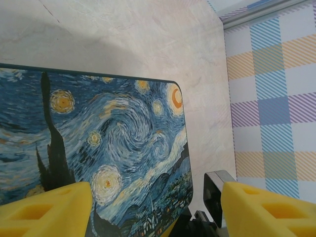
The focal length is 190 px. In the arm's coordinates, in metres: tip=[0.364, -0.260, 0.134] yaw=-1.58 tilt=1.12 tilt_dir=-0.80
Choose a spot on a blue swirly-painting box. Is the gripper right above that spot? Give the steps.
Blue swirly-painting box: pixel (124, 133)
Going straight down, the gripper lands at: (102, 187)
Offset right in the picture ≈ 0.015 m
Offset up in the picture ≈ 0.034 m
Picture right, in the arm's axes = (cos(yaw), sin(yaw)) = (cos(-1.58), sin(-1.58)) = (-0.009, -1.000)
Picture up, in the arm's axes = (-sin(yaw), cos(yaw)) = (1.000, -0.009)
Move = offset right × picture right + offset up × picture up = 0.015 × (-0.009, -1.000) + 0.034 × (1.000, -0.009) = (0.034, -0.015) m
New position = tip + move = (0.364, -0.260) + (0.034, -0.015) = (0.398, -0.275) m
Distance to move = √(0.034² + (-0.015)²) = 0.037 m
Lined up (within 0.02 m)? 0.037 ≥ 0.02, so no
